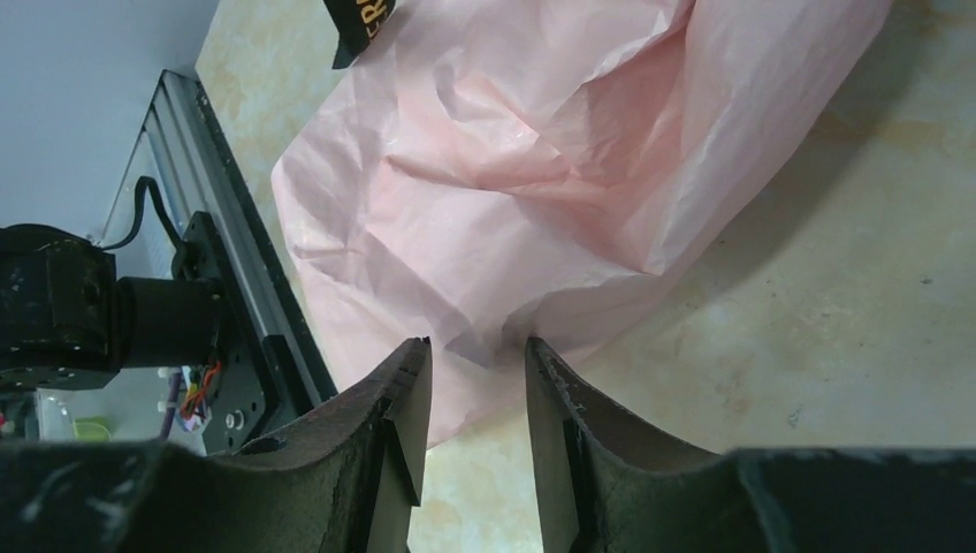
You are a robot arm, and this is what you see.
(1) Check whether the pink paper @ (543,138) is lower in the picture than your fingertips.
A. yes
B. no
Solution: B
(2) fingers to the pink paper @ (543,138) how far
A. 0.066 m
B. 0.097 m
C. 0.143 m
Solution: A
